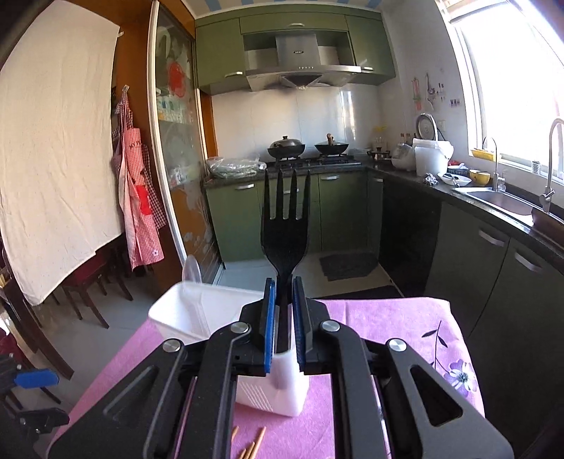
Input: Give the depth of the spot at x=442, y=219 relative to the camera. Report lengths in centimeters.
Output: 75.6 cm
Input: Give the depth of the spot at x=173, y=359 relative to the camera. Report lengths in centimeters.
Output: 6.0 cm
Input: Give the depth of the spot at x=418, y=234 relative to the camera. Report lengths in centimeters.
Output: 97.3 cm
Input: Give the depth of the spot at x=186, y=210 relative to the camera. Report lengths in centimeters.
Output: 130.9 cm
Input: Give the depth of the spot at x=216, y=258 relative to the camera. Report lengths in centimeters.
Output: 179.3 cm
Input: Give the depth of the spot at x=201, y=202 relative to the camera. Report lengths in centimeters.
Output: 158.6 cm
